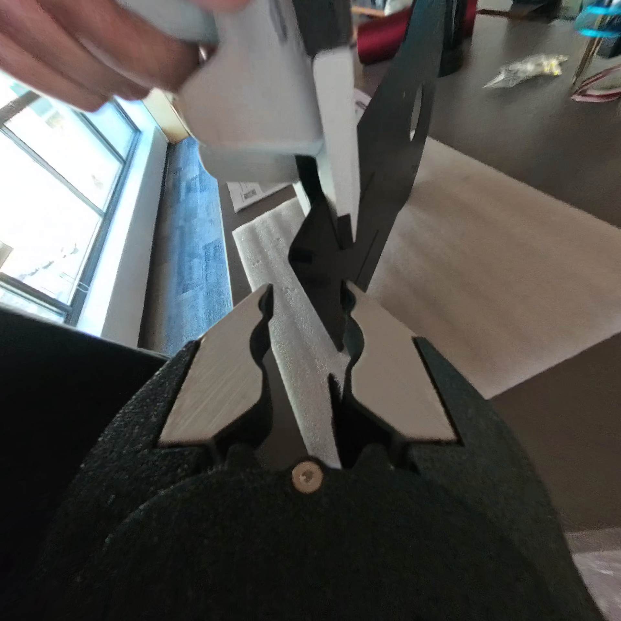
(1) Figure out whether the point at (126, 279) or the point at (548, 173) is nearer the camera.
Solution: point at (548, 173)
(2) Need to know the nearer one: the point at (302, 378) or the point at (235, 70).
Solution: point at (235, 70)
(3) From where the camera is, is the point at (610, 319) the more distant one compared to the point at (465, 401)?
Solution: Yes.
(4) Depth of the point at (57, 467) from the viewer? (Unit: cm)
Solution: 13.5
